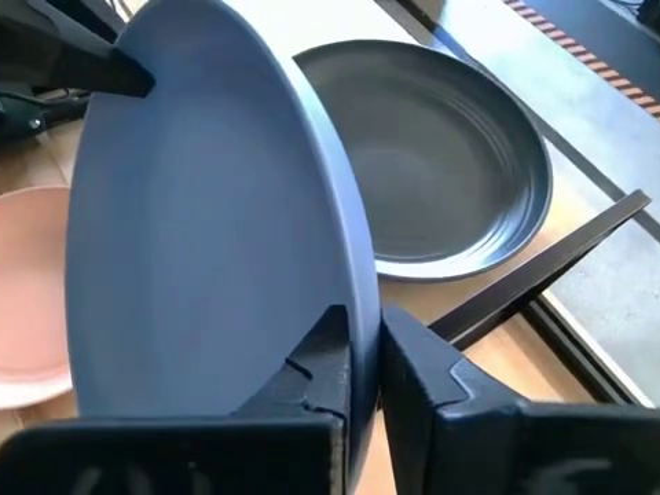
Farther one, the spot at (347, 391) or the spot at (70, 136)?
The spot at (70, 136) is deeper.
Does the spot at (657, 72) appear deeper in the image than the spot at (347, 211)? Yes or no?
yes
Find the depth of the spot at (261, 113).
5 in from the camera.
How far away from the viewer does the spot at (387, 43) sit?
13 in or so.
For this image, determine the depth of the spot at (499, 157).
Maybe 12 in.
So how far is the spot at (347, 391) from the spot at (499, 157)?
It comes to 10 in.
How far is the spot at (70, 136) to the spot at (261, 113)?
That's roughly 17 in.
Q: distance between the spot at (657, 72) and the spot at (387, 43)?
Best guess: 101 in.
